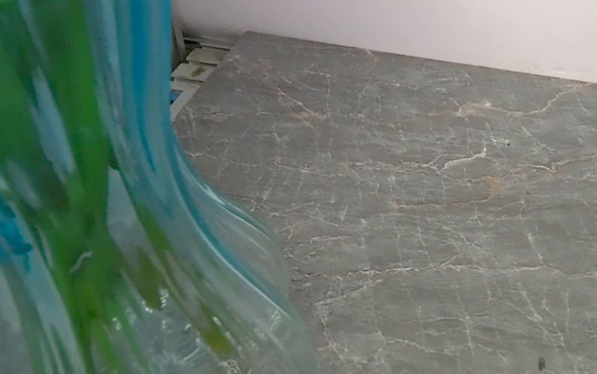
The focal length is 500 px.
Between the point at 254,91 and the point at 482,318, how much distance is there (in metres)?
0.242

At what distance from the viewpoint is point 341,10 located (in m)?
0.460

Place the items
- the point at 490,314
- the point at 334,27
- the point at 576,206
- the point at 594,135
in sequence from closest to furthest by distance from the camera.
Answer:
the point at 490,314
the point at 576,206
the point at 594,135
the point at 334,27

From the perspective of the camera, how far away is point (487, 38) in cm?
42.6

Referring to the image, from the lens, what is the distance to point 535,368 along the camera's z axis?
20.4 centimetres

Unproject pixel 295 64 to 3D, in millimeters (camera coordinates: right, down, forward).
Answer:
(2, -92, 428)

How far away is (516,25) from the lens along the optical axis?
41.1 centimetres

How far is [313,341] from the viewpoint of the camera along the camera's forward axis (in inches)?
8.94

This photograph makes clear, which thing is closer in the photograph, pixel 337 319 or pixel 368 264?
pixel 337 319

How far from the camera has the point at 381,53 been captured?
0.438 m

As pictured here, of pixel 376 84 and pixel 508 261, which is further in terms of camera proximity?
pixel 376 84

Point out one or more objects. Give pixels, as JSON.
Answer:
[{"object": "blue glass vase", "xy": [44, 258]}]

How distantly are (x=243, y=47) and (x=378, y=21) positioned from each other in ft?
0.387

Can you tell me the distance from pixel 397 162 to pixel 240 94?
135 mm

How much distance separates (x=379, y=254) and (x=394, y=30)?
0.252 metres

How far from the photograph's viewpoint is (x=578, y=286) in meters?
0.235

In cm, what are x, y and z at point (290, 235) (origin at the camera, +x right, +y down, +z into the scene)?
(-0.2, 2.5, 28.2)

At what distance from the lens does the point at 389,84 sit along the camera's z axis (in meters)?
0.400
